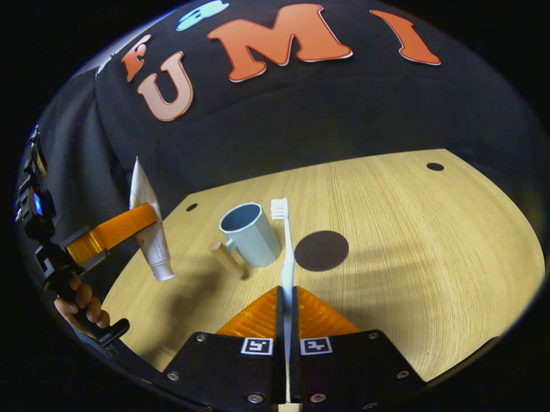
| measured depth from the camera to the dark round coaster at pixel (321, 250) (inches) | 11.6 |
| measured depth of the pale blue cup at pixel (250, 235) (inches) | 10.3 |
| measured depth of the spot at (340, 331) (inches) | 2.8 |
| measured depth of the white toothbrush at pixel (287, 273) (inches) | 5.5 |
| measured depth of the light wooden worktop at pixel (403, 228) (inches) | 10.2 |
